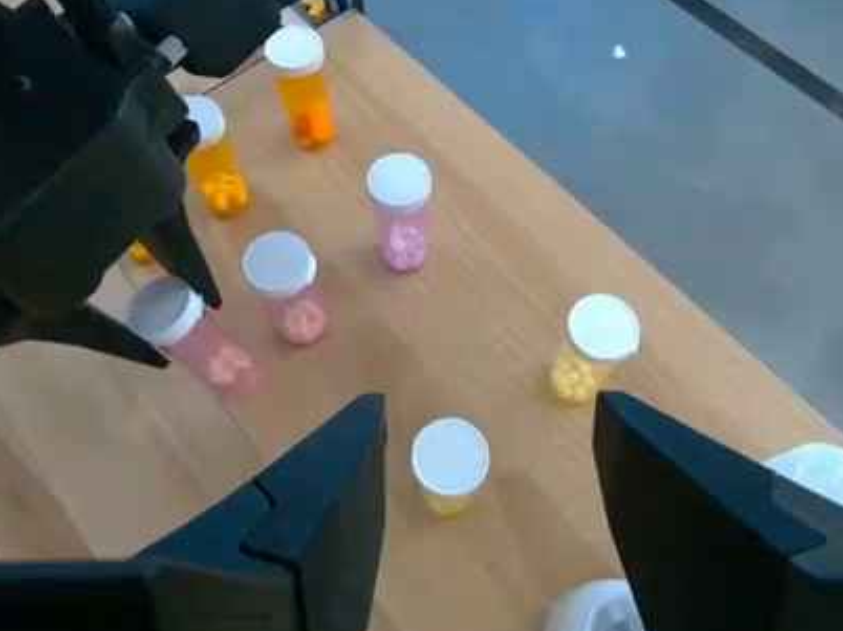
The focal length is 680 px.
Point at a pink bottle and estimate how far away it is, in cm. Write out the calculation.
Pixel: (168, 321)
Opposite edges: (174, 359), (213, 321)
Span in the image = sqrt((213 - 174)^2 + (359 - 321)^2) = 54 px
Actual span: about 2.1 cm
Depth = focal length * actual span / span in the image = 680 * 2.1 / 54 = 26.4 cm
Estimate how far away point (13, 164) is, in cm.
14.4
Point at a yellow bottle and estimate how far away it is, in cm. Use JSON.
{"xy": [294, 49], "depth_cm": 31.1}
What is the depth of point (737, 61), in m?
1.745
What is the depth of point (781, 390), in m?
0.304
